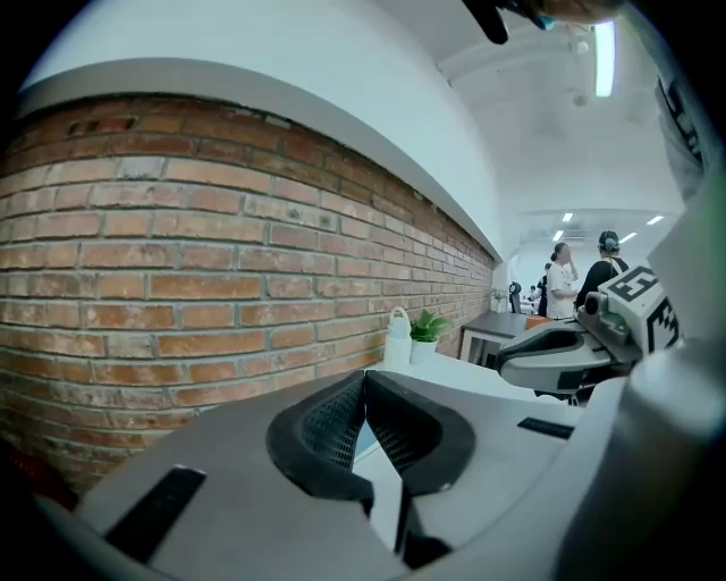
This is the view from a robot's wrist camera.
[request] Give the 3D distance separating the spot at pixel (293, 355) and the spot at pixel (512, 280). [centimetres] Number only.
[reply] 299
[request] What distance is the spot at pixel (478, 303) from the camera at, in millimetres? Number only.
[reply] 1592
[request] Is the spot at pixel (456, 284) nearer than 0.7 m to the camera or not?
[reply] no
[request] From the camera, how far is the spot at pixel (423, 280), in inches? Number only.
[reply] 32
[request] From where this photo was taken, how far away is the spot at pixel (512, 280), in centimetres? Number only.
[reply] 211
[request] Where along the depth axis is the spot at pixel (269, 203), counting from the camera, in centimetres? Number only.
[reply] 36
